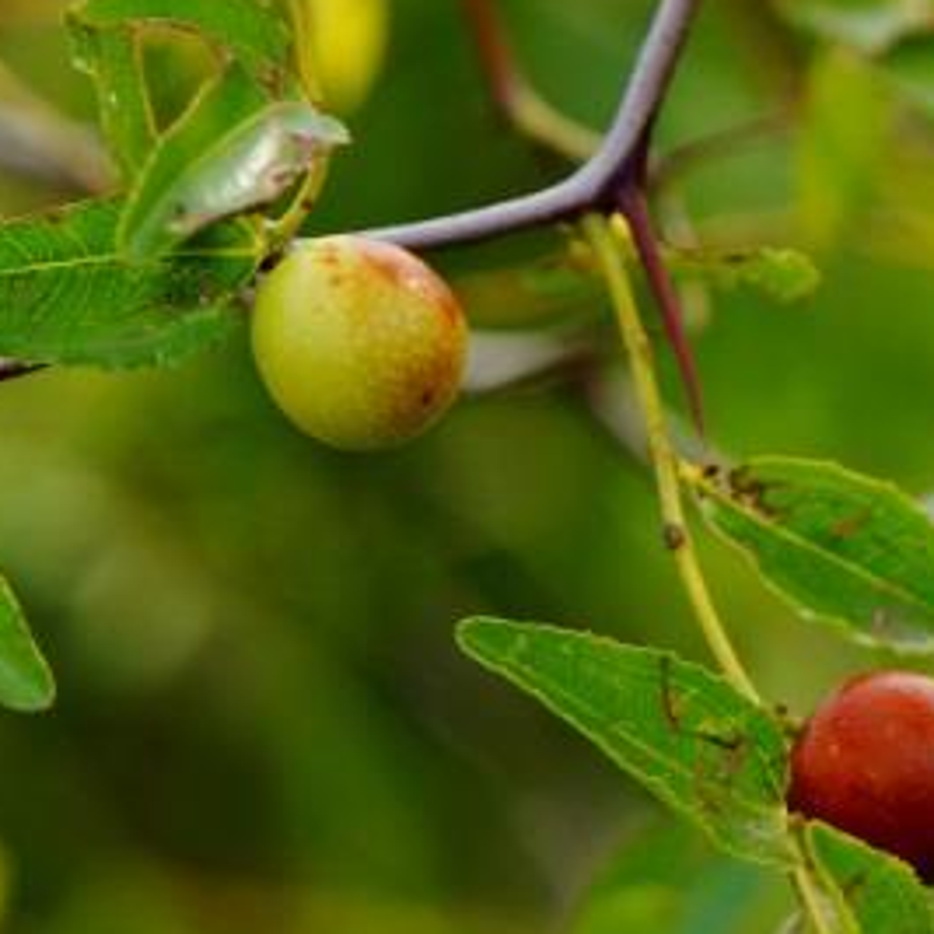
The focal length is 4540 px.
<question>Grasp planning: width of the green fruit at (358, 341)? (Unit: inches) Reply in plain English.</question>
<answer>From the image, the width of the green fruit at (358, 341) is estimated at 0.6 in.</answer>
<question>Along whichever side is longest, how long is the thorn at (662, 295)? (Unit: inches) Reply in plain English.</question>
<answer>The estimated length of the thorn at (662, 295) is 0.7 in.</answer>
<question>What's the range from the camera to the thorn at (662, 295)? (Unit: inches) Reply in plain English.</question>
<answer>The depth of the thorn at (662, 295) is 12.4 in.</answer>
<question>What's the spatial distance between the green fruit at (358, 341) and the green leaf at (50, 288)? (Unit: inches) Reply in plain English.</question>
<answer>The green leaf at (50, 288) lies at a distance from the green fruit at (358, 341) of about 0.9 in.</answer>
